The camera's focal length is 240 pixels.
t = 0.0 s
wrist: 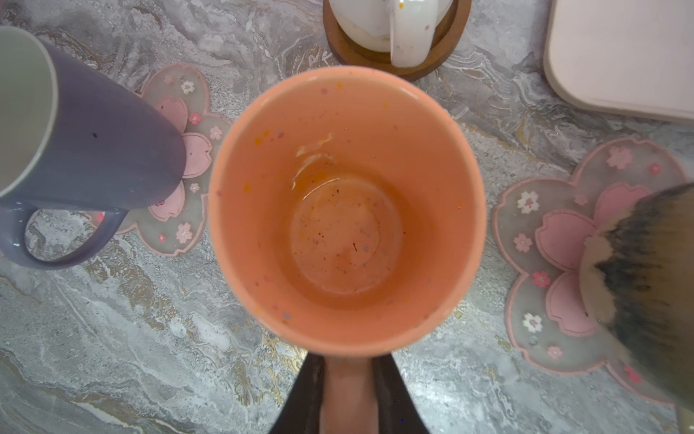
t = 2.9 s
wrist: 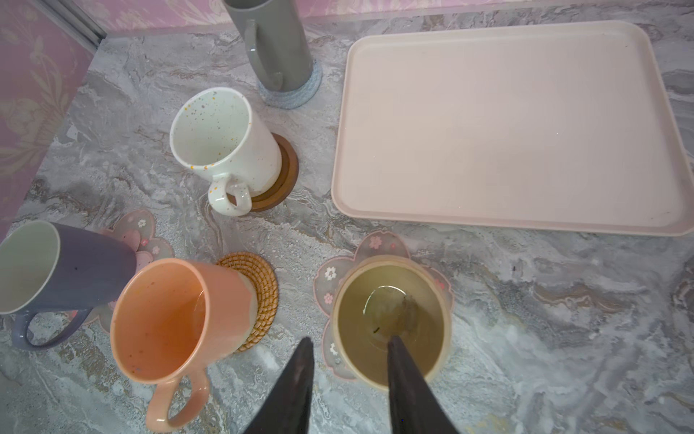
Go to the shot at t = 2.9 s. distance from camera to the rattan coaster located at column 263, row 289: 29 cm
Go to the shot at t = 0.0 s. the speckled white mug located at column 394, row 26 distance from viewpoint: 10 cm
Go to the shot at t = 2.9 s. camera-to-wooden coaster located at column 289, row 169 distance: 33 cm
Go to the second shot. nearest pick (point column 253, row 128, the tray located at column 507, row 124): point column 253, row 128
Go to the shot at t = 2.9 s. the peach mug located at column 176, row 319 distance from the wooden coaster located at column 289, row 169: 20 cm
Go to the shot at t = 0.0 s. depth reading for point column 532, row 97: 17 cm
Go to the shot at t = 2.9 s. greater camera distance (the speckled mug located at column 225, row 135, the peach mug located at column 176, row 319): the speckled mug
